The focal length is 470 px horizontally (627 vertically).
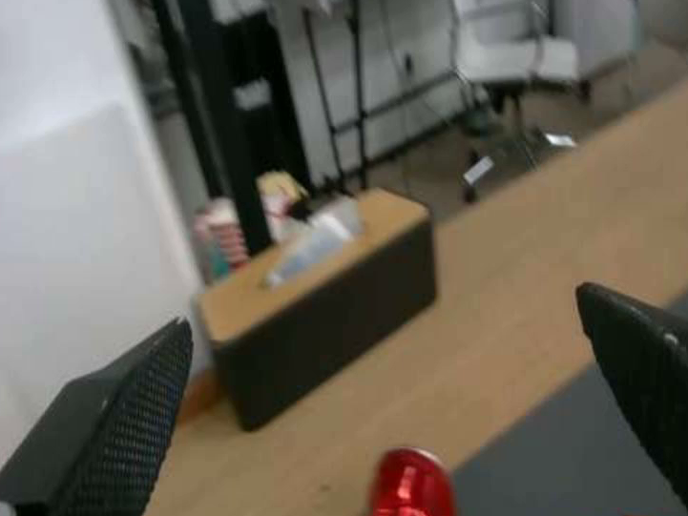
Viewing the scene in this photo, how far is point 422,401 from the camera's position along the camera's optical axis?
1.377ft

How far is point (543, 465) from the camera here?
1.117ft

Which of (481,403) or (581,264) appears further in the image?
(581,264)

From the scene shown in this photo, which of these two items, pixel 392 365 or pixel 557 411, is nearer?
pixel 557 411

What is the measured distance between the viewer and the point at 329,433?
419 millimetres

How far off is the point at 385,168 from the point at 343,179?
276 mm

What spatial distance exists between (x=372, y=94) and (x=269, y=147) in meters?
0.647

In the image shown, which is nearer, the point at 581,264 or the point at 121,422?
the point at 121,422

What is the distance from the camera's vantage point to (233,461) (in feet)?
1.393

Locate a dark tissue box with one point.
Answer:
(324, 328)

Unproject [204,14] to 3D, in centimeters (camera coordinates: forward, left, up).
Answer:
(54.0, 16.1, 21.1)

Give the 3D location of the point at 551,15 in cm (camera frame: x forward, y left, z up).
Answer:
(293.2, -130.0, 113.9)

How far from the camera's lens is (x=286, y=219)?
3.116 feet

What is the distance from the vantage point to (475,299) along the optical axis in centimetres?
50.7

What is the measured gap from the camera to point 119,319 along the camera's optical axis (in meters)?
0.434

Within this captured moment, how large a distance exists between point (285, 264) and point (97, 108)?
0.206 metres

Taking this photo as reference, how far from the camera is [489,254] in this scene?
0.566 m

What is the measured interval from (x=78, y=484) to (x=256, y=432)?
0.387 meters
